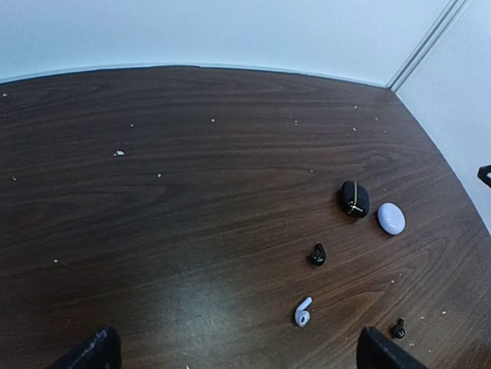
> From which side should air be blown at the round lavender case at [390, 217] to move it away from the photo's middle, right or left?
left
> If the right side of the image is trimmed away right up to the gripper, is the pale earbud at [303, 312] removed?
yes
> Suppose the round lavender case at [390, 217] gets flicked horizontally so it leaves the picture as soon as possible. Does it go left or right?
right
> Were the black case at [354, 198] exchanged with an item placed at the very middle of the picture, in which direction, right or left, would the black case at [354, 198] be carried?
left
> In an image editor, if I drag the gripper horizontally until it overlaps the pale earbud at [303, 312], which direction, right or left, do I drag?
right
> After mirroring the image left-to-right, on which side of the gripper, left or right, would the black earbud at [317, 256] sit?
left
